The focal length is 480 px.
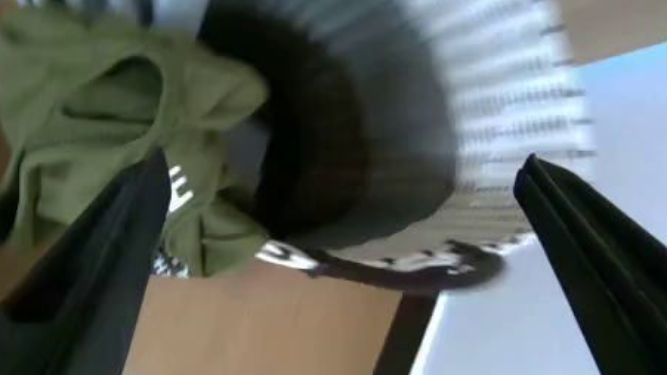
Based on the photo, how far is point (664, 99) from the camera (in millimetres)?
715

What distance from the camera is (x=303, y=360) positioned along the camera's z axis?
0.830 metres

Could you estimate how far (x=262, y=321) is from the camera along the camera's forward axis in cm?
79.0

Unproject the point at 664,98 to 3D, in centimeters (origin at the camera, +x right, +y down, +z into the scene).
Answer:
(47.3, -12.8, 71.3)

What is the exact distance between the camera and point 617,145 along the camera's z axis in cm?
75.0

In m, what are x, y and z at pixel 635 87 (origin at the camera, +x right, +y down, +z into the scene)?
(0.455, -0.151, 0.753)

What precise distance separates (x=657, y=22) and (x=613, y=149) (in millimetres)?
191

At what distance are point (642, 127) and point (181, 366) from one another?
30.29 inches

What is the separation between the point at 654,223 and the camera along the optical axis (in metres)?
0.671

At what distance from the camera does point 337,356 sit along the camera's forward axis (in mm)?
869

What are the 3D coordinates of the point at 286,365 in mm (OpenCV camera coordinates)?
(-81, 301, 812)

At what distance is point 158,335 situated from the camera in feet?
2.291

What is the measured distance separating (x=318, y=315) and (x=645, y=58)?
0.654 m

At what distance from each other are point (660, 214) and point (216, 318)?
0.647 metres

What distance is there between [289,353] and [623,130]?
63.3 centimetres

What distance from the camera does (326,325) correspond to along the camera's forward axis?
0.855 metres

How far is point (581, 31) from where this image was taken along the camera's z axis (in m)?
0.818
